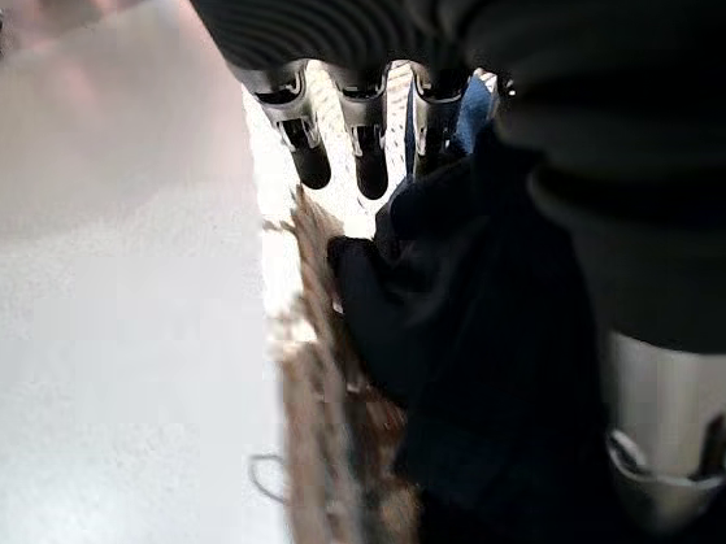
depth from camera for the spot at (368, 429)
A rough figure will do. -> The spot at (368, 429) lies at roughly 13 cm from the camera.
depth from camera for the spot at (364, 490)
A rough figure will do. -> The spot at (364, 490) lies at roughly 11 cm from the camera.
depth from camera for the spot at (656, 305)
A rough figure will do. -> The spot at (656, 305) lies at roughly 6 cm from the camera.
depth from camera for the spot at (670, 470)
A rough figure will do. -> The spot at (670, 470) lies at roughly 7 cm from the camera.
